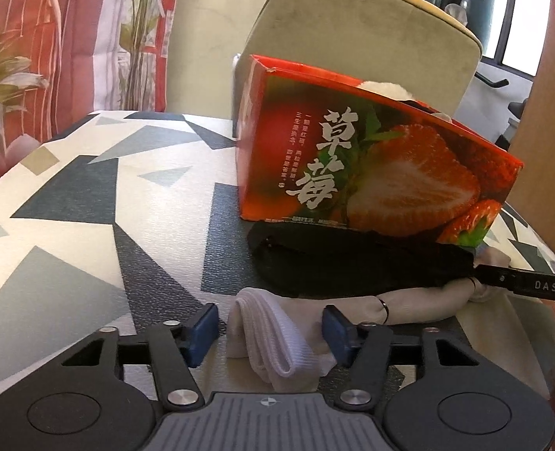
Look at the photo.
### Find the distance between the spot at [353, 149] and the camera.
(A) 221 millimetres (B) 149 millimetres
A

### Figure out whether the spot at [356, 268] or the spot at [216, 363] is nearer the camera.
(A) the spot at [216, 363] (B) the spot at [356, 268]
A

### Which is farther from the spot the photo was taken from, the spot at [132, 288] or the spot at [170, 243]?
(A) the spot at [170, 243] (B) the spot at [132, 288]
A

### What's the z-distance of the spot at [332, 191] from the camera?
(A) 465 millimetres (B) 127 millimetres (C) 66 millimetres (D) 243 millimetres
D

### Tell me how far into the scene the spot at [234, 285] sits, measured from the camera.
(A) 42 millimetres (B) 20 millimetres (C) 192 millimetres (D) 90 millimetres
C

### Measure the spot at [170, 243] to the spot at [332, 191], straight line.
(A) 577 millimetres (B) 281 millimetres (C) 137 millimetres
C

